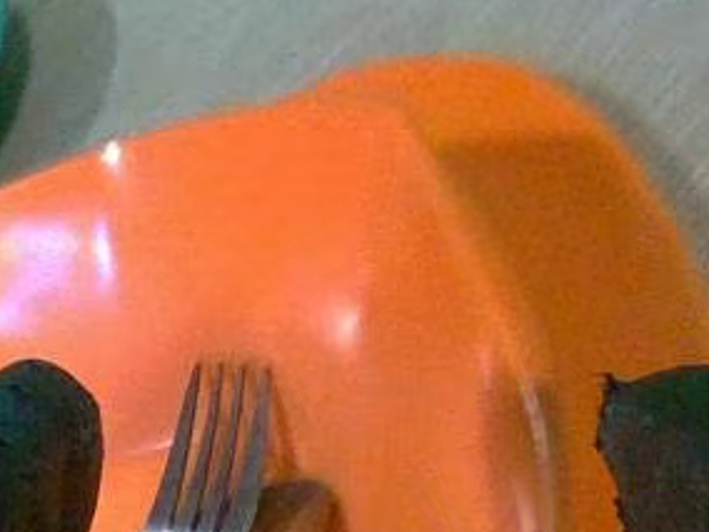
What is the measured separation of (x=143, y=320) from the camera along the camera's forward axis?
22.6 cm

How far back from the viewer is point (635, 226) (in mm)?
208

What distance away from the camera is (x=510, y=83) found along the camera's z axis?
246mm

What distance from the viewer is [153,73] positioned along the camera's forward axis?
1.129 ft

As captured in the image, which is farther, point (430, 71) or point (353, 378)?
point (430, 71)

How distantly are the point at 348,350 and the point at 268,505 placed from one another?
3.5cm

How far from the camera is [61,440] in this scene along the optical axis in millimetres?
87

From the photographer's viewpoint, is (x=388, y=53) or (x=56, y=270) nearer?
(x=56, y=270)

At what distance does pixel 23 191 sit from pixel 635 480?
0.172m

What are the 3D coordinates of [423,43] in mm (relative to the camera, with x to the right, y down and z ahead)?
(19, -62, 291)

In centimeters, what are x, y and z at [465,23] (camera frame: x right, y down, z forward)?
(3.0, -6.7, 28.8)

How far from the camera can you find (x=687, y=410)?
8.7 centimetres

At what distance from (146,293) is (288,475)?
5.4cm

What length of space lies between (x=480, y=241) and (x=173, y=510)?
8.5 cm

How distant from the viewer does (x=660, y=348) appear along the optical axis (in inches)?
7.55

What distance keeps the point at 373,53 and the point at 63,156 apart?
0.113 metres

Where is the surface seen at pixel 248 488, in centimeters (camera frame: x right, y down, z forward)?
(-2.1, 4.4, 19.9)

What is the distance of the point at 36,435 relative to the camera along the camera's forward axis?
8.3 cm

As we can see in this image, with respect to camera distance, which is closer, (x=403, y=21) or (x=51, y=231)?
(x=51, y=231)

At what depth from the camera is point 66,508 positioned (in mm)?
86
